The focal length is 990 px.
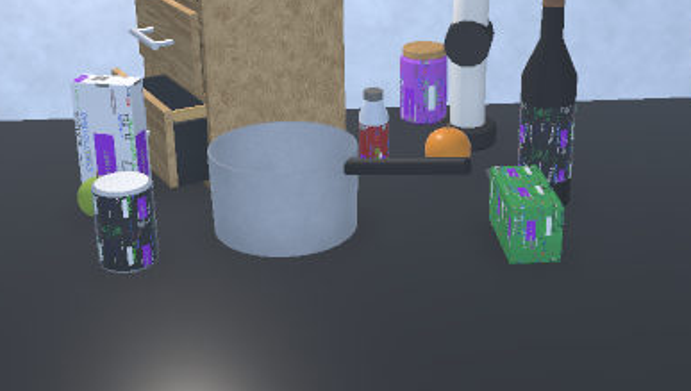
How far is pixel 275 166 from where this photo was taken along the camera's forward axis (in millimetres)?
1431

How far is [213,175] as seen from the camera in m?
1.287

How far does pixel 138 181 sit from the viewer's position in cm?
122.9

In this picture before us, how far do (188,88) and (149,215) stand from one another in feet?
0.908

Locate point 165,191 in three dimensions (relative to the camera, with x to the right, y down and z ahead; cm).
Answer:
(-26.8, -0.6, 147.6)

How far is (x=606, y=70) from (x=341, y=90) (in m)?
0.752

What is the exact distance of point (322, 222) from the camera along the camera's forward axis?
1.272 m

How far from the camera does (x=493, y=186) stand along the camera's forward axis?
1.325 meters

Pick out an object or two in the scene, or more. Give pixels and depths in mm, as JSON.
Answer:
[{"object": "pot", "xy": [297, 199], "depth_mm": 1244}, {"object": "jar", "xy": [424, 83], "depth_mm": 1686}, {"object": "box", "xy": [109, 125], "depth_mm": 1395}]

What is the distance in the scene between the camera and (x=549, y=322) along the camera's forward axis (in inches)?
44.00

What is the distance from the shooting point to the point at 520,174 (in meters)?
1.314

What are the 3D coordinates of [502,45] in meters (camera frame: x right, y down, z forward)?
(0.318, -0.304, 1.989)

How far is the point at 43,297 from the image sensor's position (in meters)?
1.193
